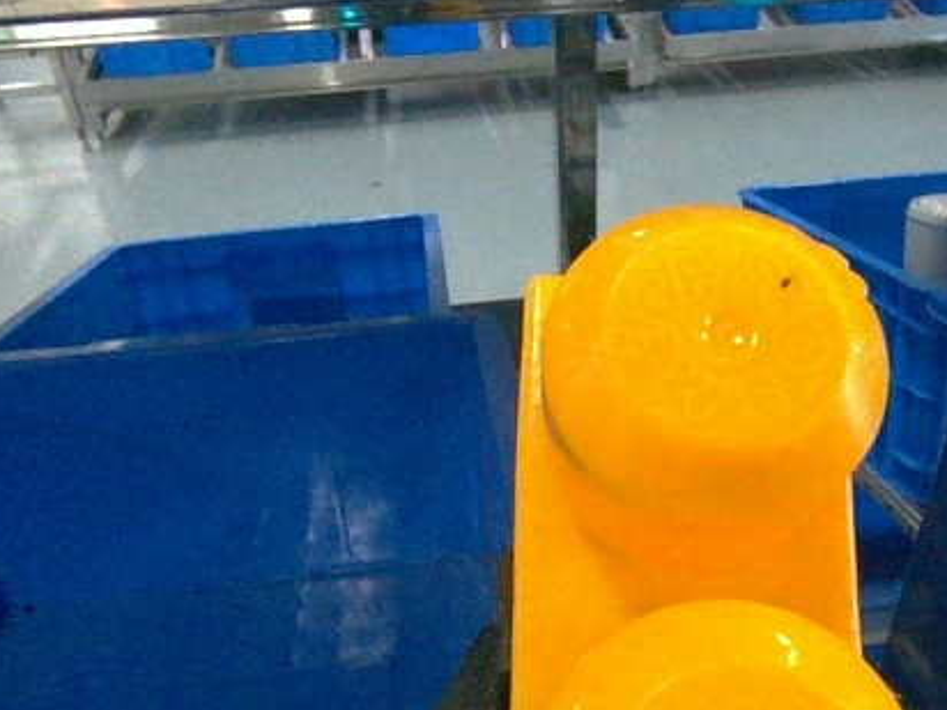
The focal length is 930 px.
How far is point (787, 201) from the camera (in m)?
0.989
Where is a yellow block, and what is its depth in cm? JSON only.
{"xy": [702, 642], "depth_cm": 6.7}
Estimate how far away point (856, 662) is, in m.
0.066
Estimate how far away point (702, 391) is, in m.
0.066
